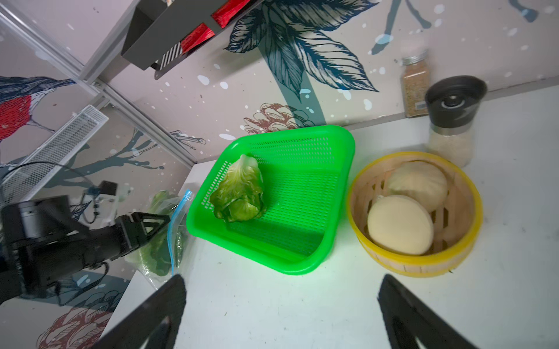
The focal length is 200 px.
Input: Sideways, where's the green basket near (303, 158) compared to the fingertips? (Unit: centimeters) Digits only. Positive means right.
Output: +5.3
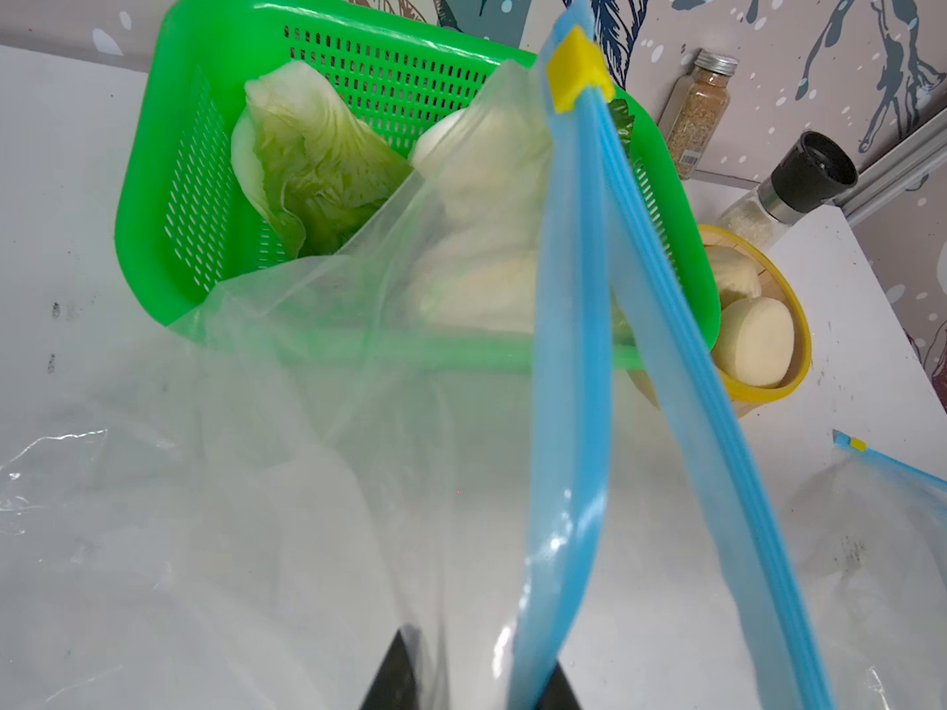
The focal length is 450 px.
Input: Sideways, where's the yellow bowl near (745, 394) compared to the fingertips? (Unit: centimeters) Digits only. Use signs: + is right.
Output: +22.4
